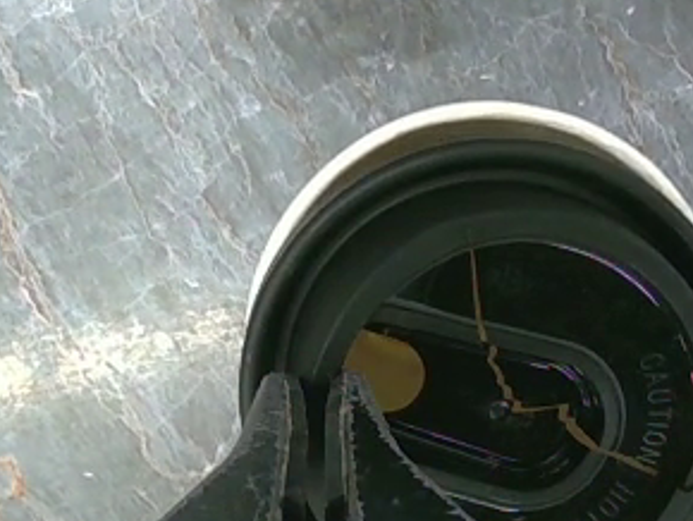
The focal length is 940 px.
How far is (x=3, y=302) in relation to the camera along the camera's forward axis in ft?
0.927

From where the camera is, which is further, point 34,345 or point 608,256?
point 34,345

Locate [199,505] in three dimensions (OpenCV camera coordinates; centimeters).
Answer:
(-1.5, 2.5, 9.4)

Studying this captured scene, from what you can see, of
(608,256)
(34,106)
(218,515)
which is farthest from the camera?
(34,106)

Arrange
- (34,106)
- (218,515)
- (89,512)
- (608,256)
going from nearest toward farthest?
(218,515) < (608,256) < (34,106) < (89,512)

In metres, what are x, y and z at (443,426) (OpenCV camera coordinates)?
(0.017, 0.030, 0.167)

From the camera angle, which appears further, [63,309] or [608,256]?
[63,309]

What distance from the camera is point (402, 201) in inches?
6.21

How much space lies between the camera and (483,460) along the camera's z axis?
0.167m

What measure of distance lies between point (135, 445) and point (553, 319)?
0.173 metres

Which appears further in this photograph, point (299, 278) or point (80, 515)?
point (80, 515)

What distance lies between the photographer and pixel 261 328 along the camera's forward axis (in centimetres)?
16.3

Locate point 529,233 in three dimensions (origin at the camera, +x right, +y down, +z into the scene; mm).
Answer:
(29, -4, 151)

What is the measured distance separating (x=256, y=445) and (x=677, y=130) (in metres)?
0.205

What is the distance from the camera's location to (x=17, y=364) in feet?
0.939

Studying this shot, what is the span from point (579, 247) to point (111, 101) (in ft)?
0.544

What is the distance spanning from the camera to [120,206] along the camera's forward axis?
27.8 centimetres

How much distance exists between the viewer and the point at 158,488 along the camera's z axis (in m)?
0.294

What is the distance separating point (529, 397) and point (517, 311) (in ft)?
0.055

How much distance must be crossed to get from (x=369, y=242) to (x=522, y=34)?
0.456 feet

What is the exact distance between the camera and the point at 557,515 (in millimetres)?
167

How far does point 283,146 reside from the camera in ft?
0.902

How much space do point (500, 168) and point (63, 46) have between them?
16.1cm
